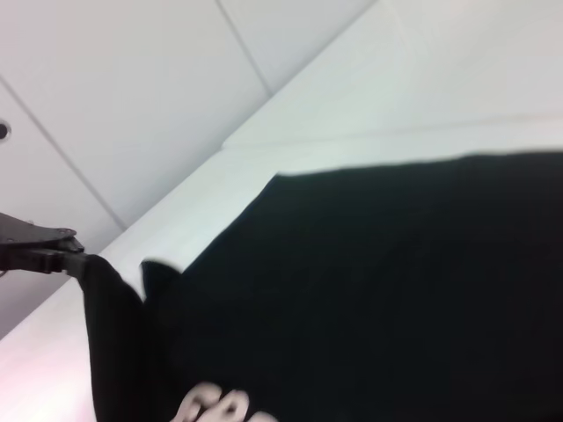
Operator: What is the true 3D distance from the point at x=208, y=59 to the shirt at pixel x=395, y=282, in cm?
Robot: 71.5 centimeters.
Operator: Which has the larger depth value, the point at x=500, y=77 or the shirt at pixel x=395, y=282?
Robot: The point at x=500, y=77.
Operator: From where this photo was taken, how far away is the point at x=546, y=197, in cm?
Robot: 41.0 centimeters.
Operator: please estimate depth for the point at x=162, y=351
Use cm.
Robot: 51.4 centimeters.
Operator: Give me the depth of the point at x=208, y=59. Use cm.
Robot: 100.5 centimeters.
Operator: What's the distance to the point at x=255, y=255 from the camera position, in cm?
Robot: 57.3 centimeters.
Operator: Which sits closer to the camera, the point at x=131, y=71 or the point at x=301, y=54, in this frame?
Robot: The point at x=131, y=71.
